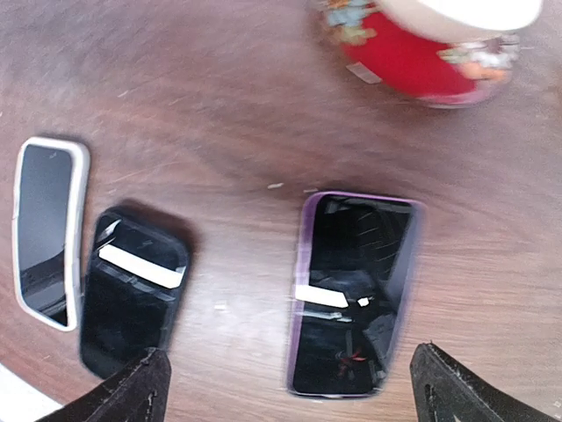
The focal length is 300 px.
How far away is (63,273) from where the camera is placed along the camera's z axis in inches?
7.19

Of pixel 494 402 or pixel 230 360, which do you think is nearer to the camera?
pixel 494 402

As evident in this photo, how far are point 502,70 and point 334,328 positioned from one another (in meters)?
0.221

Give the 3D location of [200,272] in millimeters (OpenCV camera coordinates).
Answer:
(-57, 42, 192)

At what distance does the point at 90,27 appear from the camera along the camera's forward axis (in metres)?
0.179

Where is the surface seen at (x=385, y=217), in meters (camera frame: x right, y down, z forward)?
(0.063, 0.005, 0.182)

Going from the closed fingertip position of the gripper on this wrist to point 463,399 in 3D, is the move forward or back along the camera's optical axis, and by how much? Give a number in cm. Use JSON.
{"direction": "back", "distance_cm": 3.1}

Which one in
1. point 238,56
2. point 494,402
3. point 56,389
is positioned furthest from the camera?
point 56,389

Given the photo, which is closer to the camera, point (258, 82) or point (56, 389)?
point (258, 82)

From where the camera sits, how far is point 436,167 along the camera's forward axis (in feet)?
0.603

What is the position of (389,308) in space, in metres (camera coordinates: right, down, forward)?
(0.071, 0.067, 0.187)

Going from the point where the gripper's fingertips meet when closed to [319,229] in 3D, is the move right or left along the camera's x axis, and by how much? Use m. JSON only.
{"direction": "right", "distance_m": 0.019}

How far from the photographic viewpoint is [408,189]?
185mm

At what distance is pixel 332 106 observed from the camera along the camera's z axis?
182 mm

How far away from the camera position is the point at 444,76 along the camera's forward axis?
0.170 meters

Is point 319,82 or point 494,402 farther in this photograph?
point 319,82

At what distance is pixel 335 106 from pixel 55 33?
0.256 meters

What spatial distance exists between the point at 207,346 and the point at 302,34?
0.229 meters

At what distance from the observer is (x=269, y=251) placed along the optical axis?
7.47 inches

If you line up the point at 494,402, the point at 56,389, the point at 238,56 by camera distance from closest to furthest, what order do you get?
the point at 494,402
the point at 238,56
the point at 56,389

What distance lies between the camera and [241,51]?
180mm

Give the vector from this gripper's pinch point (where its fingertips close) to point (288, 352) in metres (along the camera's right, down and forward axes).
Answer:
(0.001, 0.047, 0.103)

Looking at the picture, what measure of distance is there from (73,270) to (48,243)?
0.103 ft

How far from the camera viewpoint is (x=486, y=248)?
0.187m

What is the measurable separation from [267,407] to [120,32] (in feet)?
1.039

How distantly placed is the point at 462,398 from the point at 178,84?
0.724 ft

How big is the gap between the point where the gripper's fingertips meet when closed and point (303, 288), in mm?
96
